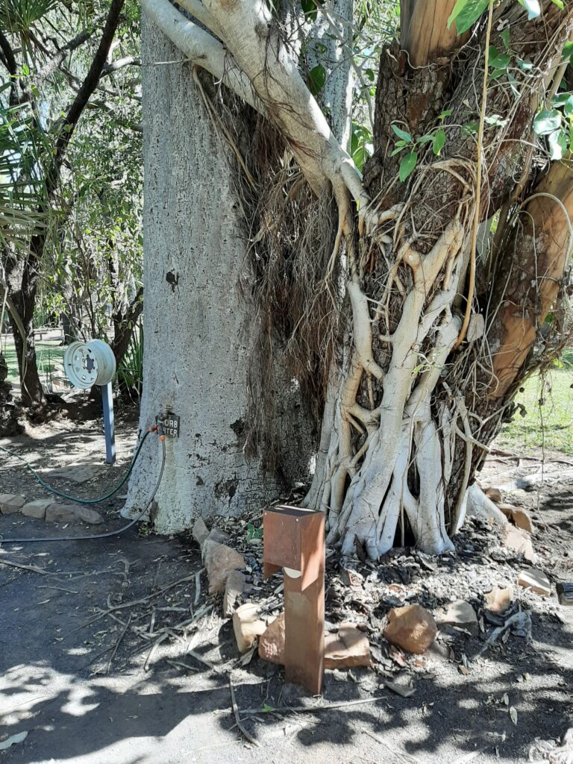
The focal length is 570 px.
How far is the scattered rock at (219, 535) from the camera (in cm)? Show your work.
Edge pixels: (208, 532), (229, 539)
True span ≈ 12.9 cm
Apparent span = √((229 - 208)² + (539 - 532)²) = 22 px
Distance from the camera = focal length · true span / apparent span = 570 · 12.9 / 22 = 334.2 cm
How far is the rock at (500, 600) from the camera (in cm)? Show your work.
Edge pixels: (484, 598), (513, 598)
True span ≈ 14.2 cm
Apparent span = 513 - 484 = 29 px
Distance from the camera = focal length · true span / apparent span = 570 · 14.2 / 29 = 279.1 cm
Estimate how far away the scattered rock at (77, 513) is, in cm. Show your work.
Edge pixels: (45, 514), (102, 518)
True span ≈ 39.4 cm
Apparent span = √((102 - 45)² + (518 - 514)²) = 57 px
Distance from the camera = focal length · true span / apparent span = 570 · 39.4 / 57 = 394.0 cm
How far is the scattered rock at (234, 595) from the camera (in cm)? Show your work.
Edge pixels: (237, 570), (230, 616)
True span ≈ 23.6 cm
Apparent span = √((237 - 230)² + (616 - 570)²) = 47 px
Distance from the camera = focal length · true span / apparent span = 570 · 23.6 / 47 = 286.2 cm
